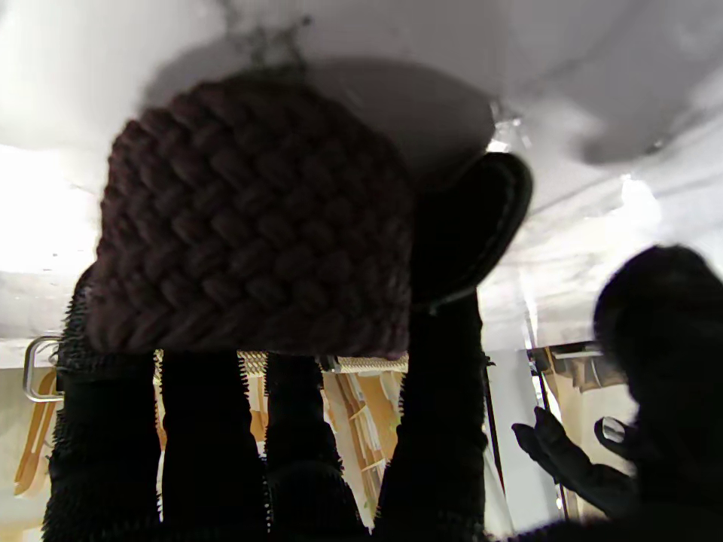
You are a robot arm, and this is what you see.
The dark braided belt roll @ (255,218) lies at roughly 5.5 centimetres from the camera.
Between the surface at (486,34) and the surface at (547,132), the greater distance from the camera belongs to the surface at (547,132).
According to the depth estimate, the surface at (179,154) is 5.5 centimetres from the camera.
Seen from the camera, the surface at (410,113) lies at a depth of 7.9 centimetres.
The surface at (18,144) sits 6.8 centimetres from the camera.
